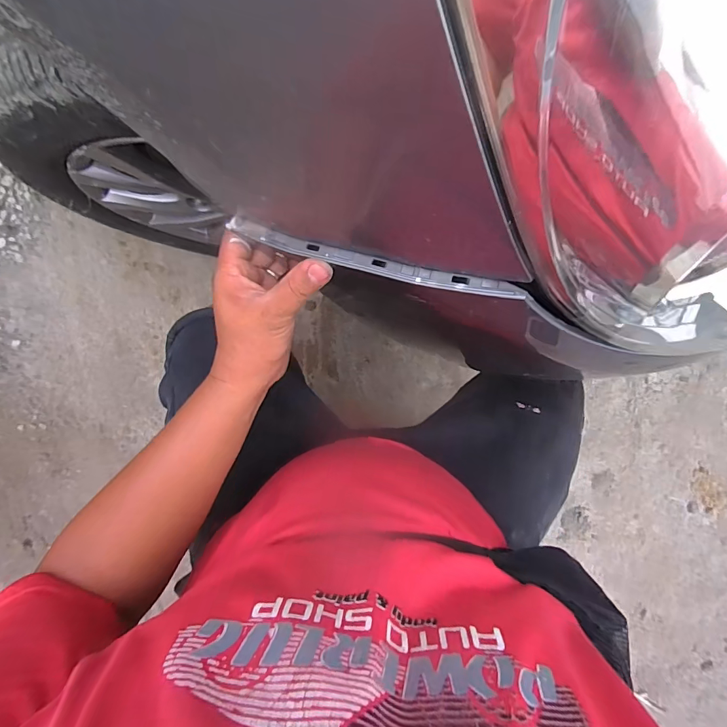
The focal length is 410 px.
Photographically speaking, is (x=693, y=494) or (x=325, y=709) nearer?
(x=325, y=709)

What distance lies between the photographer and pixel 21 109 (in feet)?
1.258

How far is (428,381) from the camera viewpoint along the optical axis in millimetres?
947

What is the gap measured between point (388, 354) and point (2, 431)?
799 millimetres

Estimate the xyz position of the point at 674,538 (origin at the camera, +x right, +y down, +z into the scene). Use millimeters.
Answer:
(794, 447, 1047)

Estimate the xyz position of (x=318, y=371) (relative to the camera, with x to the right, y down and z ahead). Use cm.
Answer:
(-10.0, 1.8, 91.3)

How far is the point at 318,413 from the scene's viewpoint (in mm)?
604

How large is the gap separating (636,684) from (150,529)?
136.0 cm

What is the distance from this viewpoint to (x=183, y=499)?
0.349 metres

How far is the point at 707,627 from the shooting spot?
1.088 m

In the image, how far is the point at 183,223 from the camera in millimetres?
733

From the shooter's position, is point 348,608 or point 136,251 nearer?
point 348,608

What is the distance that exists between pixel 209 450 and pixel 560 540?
967mm

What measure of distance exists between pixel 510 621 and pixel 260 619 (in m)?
0.154

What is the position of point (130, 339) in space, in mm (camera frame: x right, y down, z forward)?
(-483, -50, 851)

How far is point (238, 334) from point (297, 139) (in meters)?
0.595

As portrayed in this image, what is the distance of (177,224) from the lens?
2.419 feet

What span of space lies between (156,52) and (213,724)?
71.1 cm

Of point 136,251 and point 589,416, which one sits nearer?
point 136,251

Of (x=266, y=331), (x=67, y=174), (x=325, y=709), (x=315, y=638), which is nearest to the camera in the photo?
(x=325, y=709)

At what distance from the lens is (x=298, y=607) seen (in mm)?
248

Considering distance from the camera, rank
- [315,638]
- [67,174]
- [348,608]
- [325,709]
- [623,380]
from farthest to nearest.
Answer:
[623,380], [67,174], [348,608], [315,638], [325,709]

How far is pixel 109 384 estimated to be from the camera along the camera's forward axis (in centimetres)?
84.9
